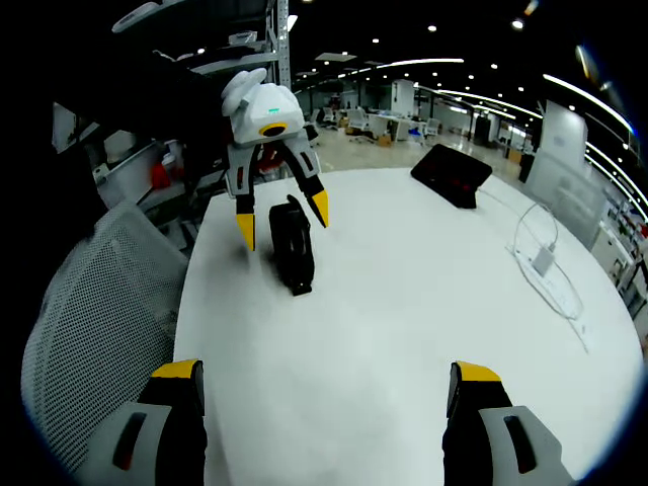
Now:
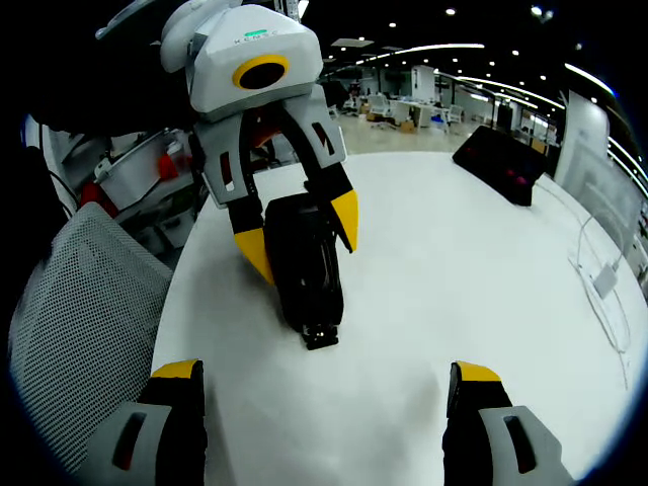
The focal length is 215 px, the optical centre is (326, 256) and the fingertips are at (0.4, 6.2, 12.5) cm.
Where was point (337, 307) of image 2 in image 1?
[310, 267]
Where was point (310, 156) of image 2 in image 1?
[299, 170]
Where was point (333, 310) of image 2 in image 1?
[310, 268]
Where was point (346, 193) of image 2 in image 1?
[320, 192]
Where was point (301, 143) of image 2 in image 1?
[293, 163]
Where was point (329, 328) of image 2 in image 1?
[306, 280]
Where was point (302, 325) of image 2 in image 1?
[289, 279]
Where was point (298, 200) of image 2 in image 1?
[286, 206]
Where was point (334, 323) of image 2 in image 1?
[309, 278]
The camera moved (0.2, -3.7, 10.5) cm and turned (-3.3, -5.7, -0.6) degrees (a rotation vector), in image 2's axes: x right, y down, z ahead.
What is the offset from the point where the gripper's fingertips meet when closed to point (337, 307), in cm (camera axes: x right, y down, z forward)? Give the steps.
Match in image 1: (310, 267)
Lens distortion: small
With the camera's turn undone = (310, 267) rotated by (3.3, 5.7, 0.6) degrees = (331, 255)
Parallax in y = 255 − 307 = -52 px
Pixels from centre = 255 − 256 = -1 px
Depth = (focal length × move down − pixels from centre × move ahead) / parallax = (215 × (-3.7) − (-1) × 10.5) / (-52) = (-795.5 − (-10.5)) / (-52) = -785 / (-52) = 15.1 cm
Right of the camera = (x − centre x) × depth / focal length = (337 − 326) × 15.1 / 215 = 0.8 cm
Down from the camera = (y − centre y) × depth / focal length = (307 − 256) × 15.1 / 215 = 3.6 cm
From the fingertips = (right, down, depth) − fingertips = (0.8, 3.6, 15.1) − (0.4, 6.2, 12.5) = (0.4, -2.6, 2.6) cm
If I closed now, would that point be between the fingertips? no
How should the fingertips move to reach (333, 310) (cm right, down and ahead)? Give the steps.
Match in image 1: (310, 268)
Lens distortion: small
With the camera's turn undone = (310, 268) rotated by (3.3, 5.7, 0.6) degrees = (331, 256)
Parallax in y = 256 − 310 = -54 px
Pixels from centre = 256 − 256 = 0 px
Depth = (focal length × move down − pixels from centre × move ahead) / parallax = (215 × (-3.7) − 0 × 10.5) / (-54) = (-795.5 − 0) / (-54) = -795.5 / (-54) = 14.7 cm
Right of the camera = (x − centre x) × depth / focal length = (333 − 326) × 14.7 / 215 = 0.5 cm
Down from the camera = (y − centre y) × depth / focal length = (310 − 256) × 14.7 / 215 = 3.7 cm
From the fingertips = (right, down, depth) − fingertips = (0.5, 3.7, 14.7) − (0.4, 6.2, 12.5) = (0.1, -2.5, 2.2) cm
If I closed now, would that point be between the fingertips? no
